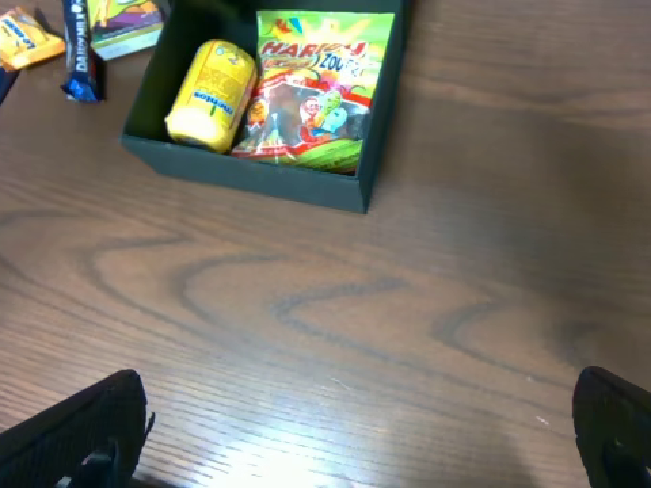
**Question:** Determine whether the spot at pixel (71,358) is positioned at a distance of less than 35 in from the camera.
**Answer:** yes

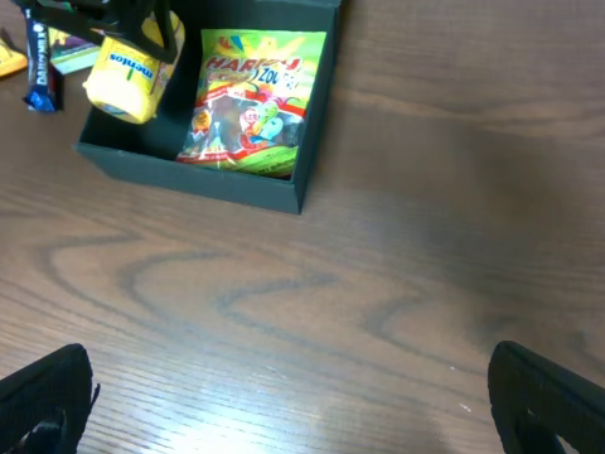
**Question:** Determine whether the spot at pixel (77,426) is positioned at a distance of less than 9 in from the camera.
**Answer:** yes

